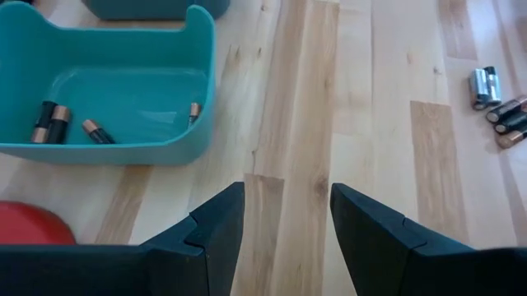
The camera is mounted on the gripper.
how far the battery at (480, 95) from gripper fingers
(Unit: mm) about 303 mm
How should the jaws travel relative to themselves to get to the lighter teal bin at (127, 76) in mm? left 169 mm, up 31 mm, forward 214 mm
